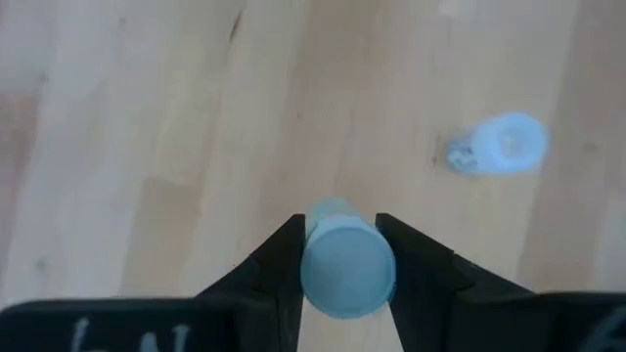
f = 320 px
In this image, the point at [616, 81] is behind the pale bluish-green cap located at [348, 271] by roughly 5.3 inches.
The camera is separated from the point at [76, 238] by 9.5 inches.
The actual distance between the point at [359, 174] and the pale bluish-green cap located at [348, 271] is close to 5.9 inches.
The z-distance from the camera to the point at [73, 108] is 9.5 inches.
From the lens, the point at [359, 174] is about 9.0 inches away.
Going straight from the point at [73, 108] to the point at [191, 281] covers 6.3 inches.
The point at [415, 124] lies at a distance from the point at [616, 81] of about 5.5 inches.
